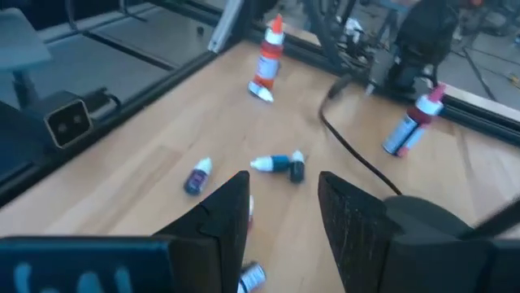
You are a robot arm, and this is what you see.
1. Suppose a robot labels objects in order along a horizontal pass, and the pink cap at x=435, y=96 gets an earlier label than the orange-tipped bottle at x=268, y=66. Did it start at the right or left?
right
2. After swapping the pink cap at x=435, y=96 with the orange-tipped bottle at x=268, y=66, is the pink cap at x=435, y=96 on the right or left side of the orange-tipped bottle at x=268, y=66, as seen by the camera?
left
